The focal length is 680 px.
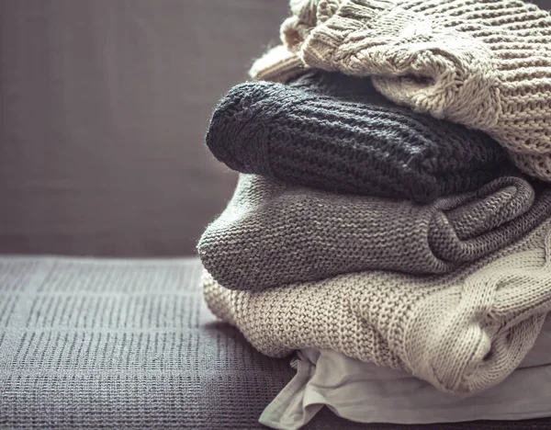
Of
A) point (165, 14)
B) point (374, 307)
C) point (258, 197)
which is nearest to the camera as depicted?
point (374, 307)

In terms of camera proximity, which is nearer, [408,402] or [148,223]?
[408,402]

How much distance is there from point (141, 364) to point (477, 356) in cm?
32

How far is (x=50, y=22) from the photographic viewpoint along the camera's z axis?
106 centimetres

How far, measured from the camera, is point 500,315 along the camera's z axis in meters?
0.54

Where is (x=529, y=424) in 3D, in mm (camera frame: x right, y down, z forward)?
(225, 186, 603)

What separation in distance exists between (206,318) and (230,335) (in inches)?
2.3

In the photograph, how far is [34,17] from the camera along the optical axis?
3.46 ft

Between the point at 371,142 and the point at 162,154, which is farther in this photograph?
the point at 162,154

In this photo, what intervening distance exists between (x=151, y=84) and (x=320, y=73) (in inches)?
19.1

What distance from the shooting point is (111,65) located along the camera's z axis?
3.59ft

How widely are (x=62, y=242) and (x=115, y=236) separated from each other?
0.09 m

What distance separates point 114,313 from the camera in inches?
30.9

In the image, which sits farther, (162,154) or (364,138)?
(162,154)

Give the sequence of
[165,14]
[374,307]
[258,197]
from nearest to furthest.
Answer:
[374,307], [258,197], [165,14]

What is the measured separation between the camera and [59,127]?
111 cm

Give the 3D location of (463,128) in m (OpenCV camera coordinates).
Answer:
(0.17, -0.08, 0.61)

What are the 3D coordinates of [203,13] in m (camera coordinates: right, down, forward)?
(-0.12, -0.33, 1.10)

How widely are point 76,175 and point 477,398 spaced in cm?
78

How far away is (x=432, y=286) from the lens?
1.86ft

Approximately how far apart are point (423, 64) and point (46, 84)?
2.39ft

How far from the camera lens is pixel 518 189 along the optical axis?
24.2 inches

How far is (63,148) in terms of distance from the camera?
1120 mm
